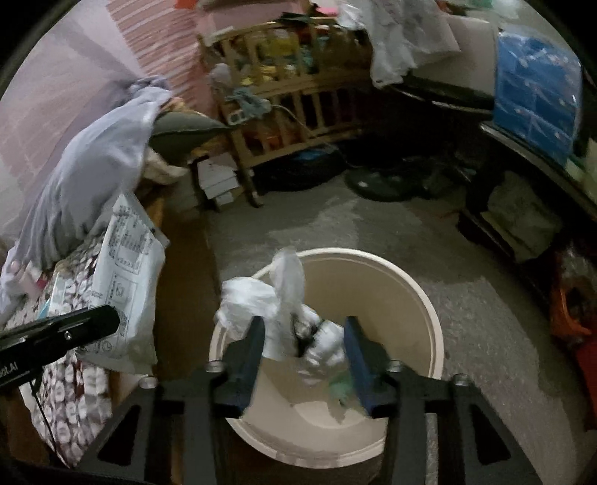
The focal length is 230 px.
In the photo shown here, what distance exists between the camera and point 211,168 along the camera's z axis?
1.048 m

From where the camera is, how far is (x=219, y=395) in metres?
0.066

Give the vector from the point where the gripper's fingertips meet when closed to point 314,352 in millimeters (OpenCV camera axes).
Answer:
(7, 16, 0)

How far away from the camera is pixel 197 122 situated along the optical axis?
1.267ft

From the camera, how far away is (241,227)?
3.227ft

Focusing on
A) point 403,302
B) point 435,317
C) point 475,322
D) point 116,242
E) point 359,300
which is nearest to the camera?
point 116,242

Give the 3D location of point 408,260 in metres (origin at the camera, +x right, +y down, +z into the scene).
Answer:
(0.359, -0.014, 0.704)

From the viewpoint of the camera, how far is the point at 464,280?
23.89 inches

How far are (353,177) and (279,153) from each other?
1.182 ft

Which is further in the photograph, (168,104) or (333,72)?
(333,72)

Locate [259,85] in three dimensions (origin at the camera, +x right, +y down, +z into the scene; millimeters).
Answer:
(-156, -693, 680)

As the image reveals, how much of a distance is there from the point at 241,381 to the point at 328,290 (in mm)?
286

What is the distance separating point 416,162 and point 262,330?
1.155 m

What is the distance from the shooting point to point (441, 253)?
0.690 m

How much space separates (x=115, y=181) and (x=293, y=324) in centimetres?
40.8

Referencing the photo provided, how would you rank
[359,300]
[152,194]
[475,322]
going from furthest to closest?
[475,322], [152,194], [359,300]

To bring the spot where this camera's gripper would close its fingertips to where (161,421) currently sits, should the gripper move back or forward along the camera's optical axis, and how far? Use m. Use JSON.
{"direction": "back", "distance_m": 0.074}

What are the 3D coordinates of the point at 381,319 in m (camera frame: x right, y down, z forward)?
(0.130, 0.088, 0.346)

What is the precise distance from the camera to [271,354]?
5.28 inches

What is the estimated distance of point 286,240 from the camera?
874 millimetres

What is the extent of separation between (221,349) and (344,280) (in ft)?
0.635

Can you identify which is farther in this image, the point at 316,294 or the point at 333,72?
the point at 333,72

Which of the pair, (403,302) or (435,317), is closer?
(435,317)

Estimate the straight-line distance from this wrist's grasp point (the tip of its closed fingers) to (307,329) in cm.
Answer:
0.4

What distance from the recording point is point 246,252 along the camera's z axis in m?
0.873

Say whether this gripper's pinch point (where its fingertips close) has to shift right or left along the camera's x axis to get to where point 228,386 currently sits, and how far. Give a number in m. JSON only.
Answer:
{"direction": "left", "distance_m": 0.026}

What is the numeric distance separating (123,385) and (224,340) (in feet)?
0.459
